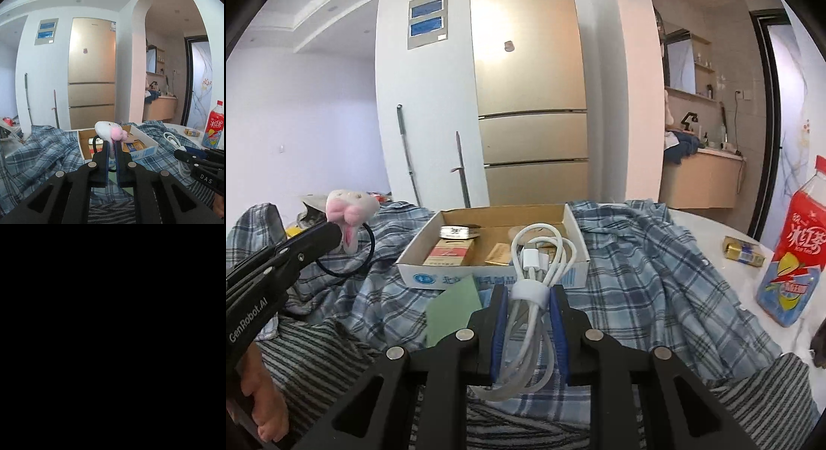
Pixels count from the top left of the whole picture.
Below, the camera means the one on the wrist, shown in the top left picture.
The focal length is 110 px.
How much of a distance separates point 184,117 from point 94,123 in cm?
176.9

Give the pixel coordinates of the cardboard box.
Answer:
(148, 151)

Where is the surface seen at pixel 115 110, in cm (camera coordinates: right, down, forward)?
(7.0, -2.9, 184.5)

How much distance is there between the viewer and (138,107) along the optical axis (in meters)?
1.47

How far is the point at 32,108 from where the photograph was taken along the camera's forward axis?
4.298 feet

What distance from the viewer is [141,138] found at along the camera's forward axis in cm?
40.3

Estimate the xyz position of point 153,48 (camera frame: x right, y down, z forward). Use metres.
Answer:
(0.865, -1.335, 1.804)

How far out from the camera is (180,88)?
1801mm

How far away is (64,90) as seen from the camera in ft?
4.76

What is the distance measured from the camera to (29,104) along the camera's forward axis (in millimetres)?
1274

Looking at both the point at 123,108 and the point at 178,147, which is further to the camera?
the point at 123,108

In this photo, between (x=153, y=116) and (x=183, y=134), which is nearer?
(x=183, y=134)

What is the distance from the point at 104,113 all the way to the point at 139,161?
954 mm

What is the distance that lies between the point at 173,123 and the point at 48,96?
2.43 m

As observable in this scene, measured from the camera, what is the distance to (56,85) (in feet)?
4.53

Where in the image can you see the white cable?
(174, 140)

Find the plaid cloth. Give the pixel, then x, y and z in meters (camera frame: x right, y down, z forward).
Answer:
(42,152), at (-0.219, 0.124, 0.265)

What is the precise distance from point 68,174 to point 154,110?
1.67m

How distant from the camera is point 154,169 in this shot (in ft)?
0.83

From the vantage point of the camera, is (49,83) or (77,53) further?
(49,83)
